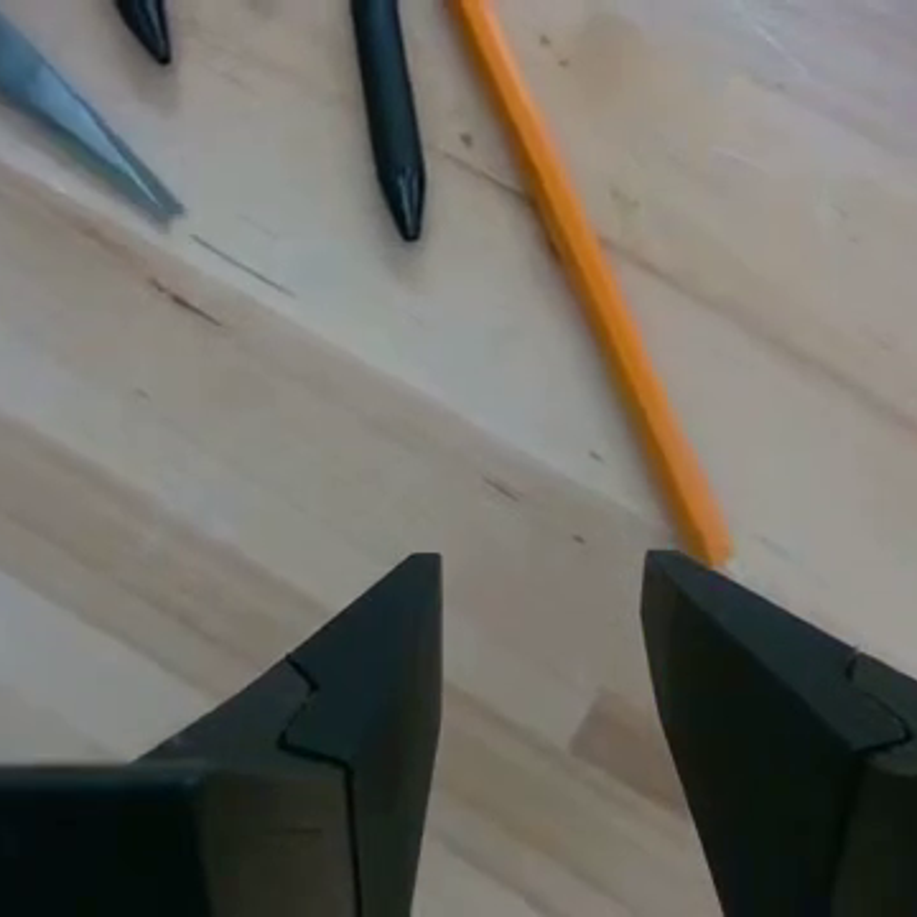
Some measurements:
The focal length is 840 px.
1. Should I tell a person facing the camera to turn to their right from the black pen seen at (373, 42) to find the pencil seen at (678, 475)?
No
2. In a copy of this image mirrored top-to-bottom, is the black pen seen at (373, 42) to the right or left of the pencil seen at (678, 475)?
Left
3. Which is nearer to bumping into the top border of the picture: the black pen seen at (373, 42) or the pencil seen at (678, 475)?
The black pen
